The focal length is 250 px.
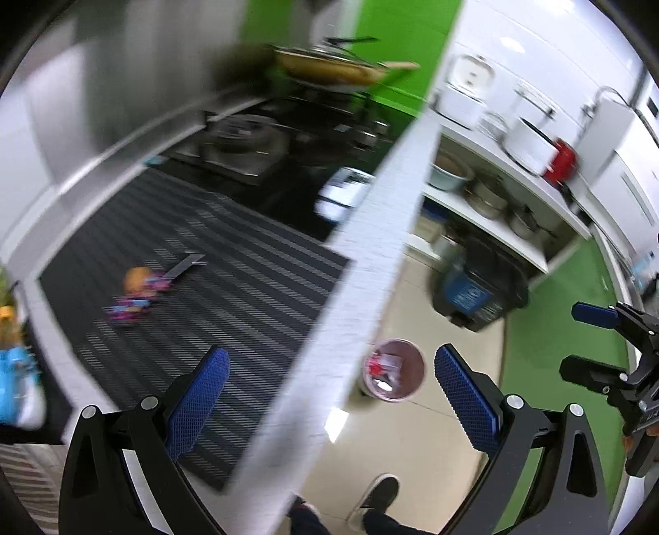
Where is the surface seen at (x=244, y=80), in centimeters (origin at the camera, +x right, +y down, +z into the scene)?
(-23.8, -54.2, 50.2)

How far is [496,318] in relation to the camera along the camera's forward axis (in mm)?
1051

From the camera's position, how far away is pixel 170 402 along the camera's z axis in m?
0.064

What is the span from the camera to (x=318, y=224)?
331 mm

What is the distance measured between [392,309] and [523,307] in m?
0.646

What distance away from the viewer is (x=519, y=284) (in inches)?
37.49

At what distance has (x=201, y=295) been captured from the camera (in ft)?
0.825

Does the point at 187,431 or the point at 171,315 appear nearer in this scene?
the point at 187,431

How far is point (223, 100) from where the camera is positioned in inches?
19.02

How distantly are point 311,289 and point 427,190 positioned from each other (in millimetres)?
1026

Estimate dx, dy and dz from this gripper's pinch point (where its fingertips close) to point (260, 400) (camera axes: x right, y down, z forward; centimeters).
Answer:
(-6.5, 7.6, 7.7)

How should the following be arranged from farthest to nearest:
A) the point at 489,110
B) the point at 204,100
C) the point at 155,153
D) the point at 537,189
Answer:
the point at 489,110 > the point at 537,189 > the point at 204,100 > the point at 155,153

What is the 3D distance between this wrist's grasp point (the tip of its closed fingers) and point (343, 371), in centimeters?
12.2

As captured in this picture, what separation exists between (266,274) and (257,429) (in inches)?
6.57

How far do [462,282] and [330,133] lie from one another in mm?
850

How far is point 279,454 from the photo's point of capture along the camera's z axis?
0.183 m

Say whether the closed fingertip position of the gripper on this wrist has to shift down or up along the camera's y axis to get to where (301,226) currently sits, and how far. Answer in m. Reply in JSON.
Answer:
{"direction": "up", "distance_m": 0.103}

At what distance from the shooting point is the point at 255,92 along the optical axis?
563 mm

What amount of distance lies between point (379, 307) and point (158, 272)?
0.882 ft

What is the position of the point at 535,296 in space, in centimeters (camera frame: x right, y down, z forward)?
(110.7, 9.1, 105.0)

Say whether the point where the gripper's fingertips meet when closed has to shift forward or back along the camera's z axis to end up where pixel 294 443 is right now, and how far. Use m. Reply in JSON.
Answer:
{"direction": "forward", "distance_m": 0.061}

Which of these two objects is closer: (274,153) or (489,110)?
(274,153)

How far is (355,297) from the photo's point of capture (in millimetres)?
287

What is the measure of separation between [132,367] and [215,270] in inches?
5.84

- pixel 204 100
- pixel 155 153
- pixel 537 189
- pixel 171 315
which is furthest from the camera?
pixel 537 189

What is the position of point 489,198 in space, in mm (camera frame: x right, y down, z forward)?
(754, -386, 1005)

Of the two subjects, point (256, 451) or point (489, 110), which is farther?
point (489, 110)
